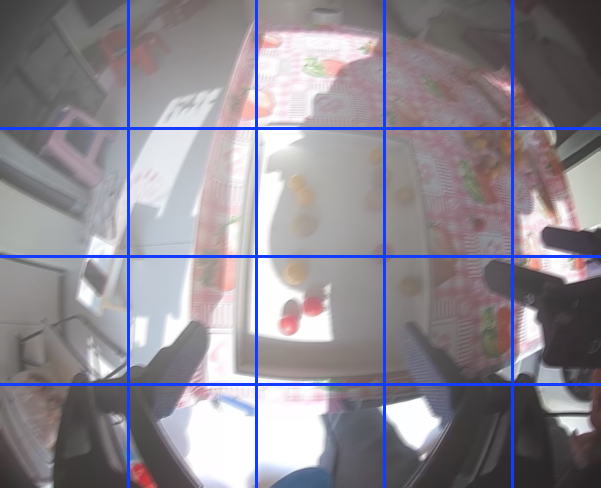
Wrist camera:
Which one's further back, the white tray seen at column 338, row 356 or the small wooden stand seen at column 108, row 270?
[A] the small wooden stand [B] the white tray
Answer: A
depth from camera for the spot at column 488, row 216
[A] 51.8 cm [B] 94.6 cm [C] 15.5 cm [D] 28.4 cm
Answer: D
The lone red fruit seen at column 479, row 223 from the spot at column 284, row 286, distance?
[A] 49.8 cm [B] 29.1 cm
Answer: B
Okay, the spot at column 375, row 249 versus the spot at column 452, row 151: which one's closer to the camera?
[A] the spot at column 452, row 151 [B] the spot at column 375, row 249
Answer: B
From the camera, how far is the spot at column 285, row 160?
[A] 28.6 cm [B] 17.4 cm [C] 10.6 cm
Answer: A
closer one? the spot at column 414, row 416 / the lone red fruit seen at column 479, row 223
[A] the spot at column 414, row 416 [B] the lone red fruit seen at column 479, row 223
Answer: B
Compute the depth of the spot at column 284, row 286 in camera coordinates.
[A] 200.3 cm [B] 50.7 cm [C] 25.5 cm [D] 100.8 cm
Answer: C
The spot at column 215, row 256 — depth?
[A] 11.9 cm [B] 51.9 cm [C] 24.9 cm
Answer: C
